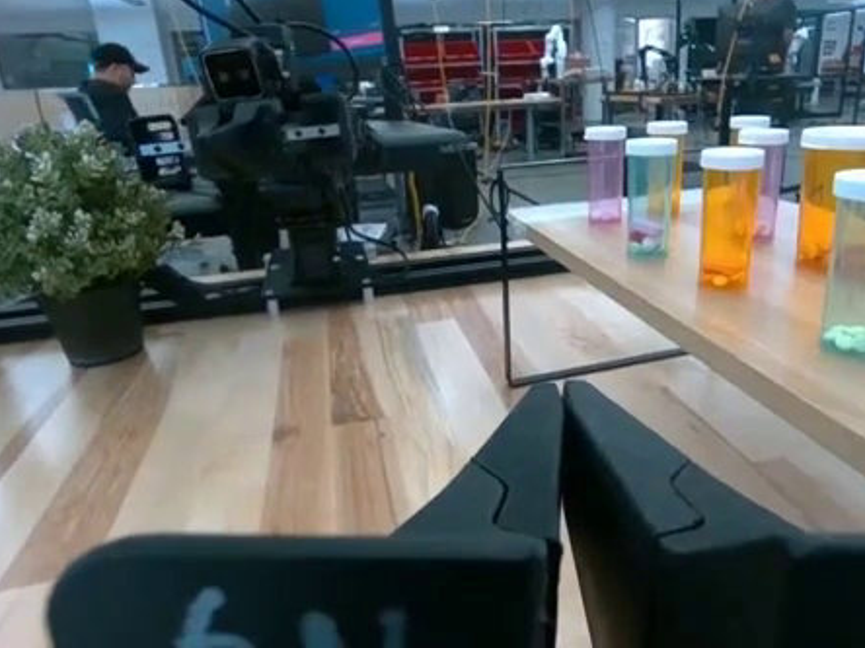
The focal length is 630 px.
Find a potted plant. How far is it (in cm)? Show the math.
Pixel: (61, 236)
Edges: (21, 295), (106, 142)
Size in the image = √((106 − 21)² + (295 − 142)²) = 175 px
Real size ≈ 14.7 cm
Depth = focal length × real size / size in the image = 630 × 14.7 / 175 = 52.9 cm
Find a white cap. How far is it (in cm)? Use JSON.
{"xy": [864, 183], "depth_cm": 21.1}
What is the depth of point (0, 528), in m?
0.38
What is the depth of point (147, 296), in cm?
71.4
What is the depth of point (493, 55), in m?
3.60
